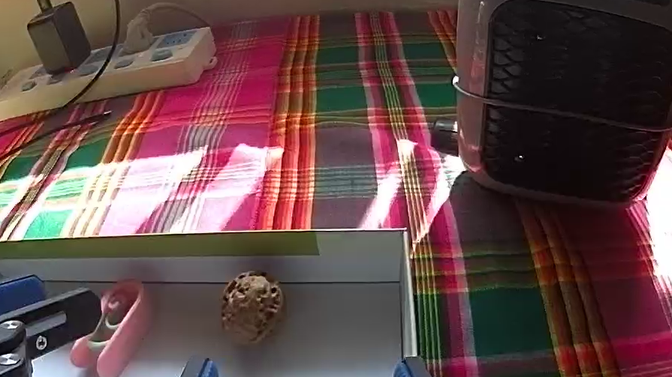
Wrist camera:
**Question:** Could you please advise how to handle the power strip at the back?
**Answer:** Keep it dry and avoid tugging the cords.

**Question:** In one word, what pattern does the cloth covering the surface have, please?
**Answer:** Plaid.

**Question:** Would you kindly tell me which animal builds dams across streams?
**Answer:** The beaver.

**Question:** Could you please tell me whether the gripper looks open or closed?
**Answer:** The gripper appears to be open.

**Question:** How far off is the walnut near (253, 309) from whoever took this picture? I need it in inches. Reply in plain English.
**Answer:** Approximately 7.1 inches.

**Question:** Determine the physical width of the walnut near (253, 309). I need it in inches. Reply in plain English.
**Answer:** Looks like 1.0 inches.

